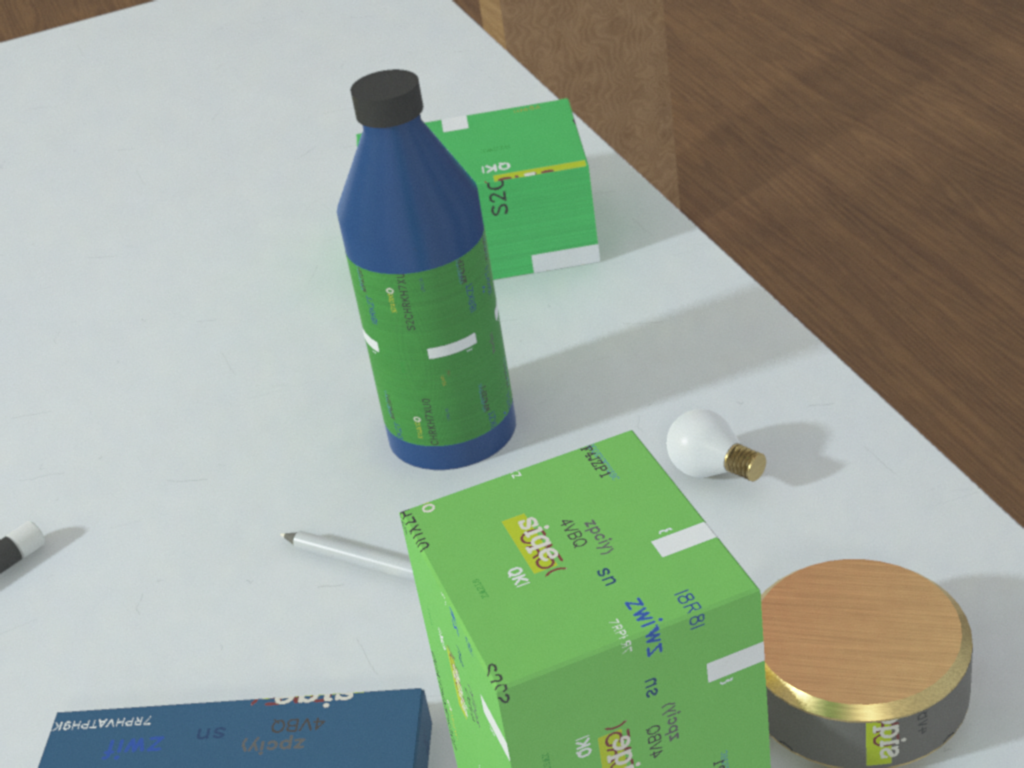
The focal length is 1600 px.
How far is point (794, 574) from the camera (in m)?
0.631
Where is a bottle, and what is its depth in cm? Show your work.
Pixel: (423, 284)
Edges: (381, 71), (460, 467)
Span in the image = sqrt((460 - 381)^2 + (467 - 71)^2) = 404 px
Actual span: about 19.4 cm
Distance from the camera = focal length * actual span / span in the image = 1600 * 19.4 / 404 = 76.8 cm
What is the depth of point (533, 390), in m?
0.814
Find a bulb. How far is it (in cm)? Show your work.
Pixel: (711, 447)
Edges: (667, 440), (747, 447)
Span in the image = sqrt((747 - 667)^2 + (447 - 440)^2) = 80 px
Actual span: about 3.7 cm
Distance from the camera = focal length * actual span / span in the image = 1600 * 3.7 / 80 = 74.0 cm
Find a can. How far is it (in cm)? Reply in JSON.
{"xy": [864, 664], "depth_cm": 58.9}
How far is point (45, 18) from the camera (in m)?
3.058
